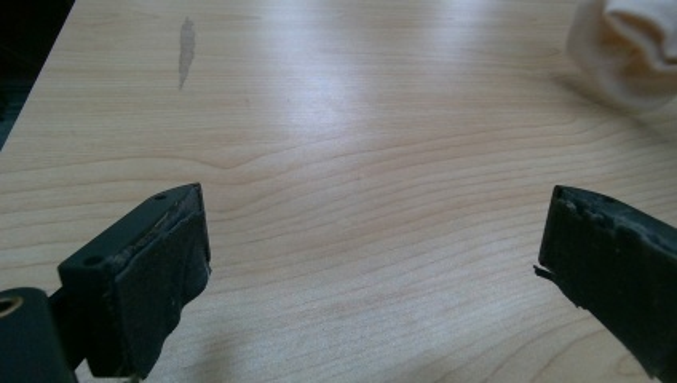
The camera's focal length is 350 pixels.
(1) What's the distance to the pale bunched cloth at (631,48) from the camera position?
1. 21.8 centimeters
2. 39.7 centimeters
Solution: 1
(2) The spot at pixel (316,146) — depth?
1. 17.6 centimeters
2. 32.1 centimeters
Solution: 1
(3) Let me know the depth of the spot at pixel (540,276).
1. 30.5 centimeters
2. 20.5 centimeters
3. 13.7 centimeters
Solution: 3
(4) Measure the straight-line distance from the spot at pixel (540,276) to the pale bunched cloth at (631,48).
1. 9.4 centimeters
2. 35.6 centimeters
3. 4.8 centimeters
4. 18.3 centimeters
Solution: 4
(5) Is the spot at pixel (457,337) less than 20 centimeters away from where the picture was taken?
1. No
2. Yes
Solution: 2
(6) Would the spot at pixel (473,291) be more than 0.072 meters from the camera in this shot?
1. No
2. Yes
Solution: 2
